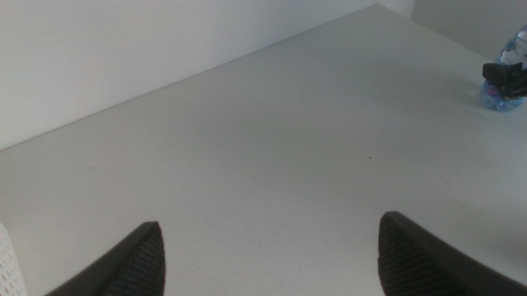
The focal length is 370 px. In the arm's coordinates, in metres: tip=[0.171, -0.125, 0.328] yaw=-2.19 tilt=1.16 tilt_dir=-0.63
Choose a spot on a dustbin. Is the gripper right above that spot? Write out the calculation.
Dustbin: at (4, 259)
Going straight down, the gripper lands: below the picture
Error right in the picture ≈ -0.302 m
Error up in the picture ≈ 0.158 m
Picture right, in the arm's axes = (cos(yaw), sin(yaw)) = (cos(-2.19), sin(-2.19)) = (-0.580, -0.814)
Picture up, in the arm's axes = (-sin(yaw), cos(yaw)) = (0.814, -0.580)
Move = error right × picture right + error up × picture up = -0.302 × (-0.580, -0.814) + 0.158 × (0.814, -0.580) = (0.304, 0.154) m
Goal = tip + move = (0.171, -0.125) + (0.304, 0.154) = (0.475, 0.029) m
Length of the move = √(0.304² + 0.154²) = 0.341 m
Lined up (within 0.02 m)? 0.341 ≥ 0.02, so no
